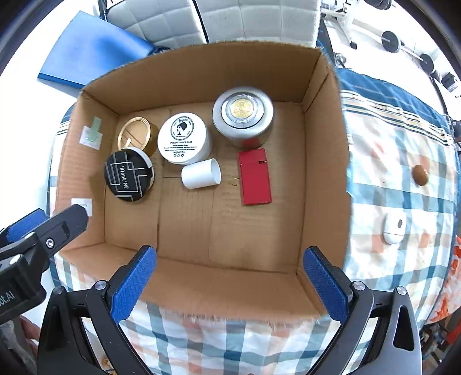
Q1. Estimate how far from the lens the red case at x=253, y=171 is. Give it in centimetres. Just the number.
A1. 21

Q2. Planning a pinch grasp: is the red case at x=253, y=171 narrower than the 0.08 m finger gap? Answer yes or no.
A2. Yes

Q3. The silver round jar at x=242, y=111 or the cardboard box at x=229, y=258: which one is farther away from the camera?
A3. cardboard box

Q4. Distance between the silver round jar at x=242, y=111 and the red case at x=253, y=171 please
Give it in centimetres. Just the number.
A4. 7

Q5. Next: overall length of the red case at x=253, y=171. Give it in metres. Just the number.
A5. 0.07

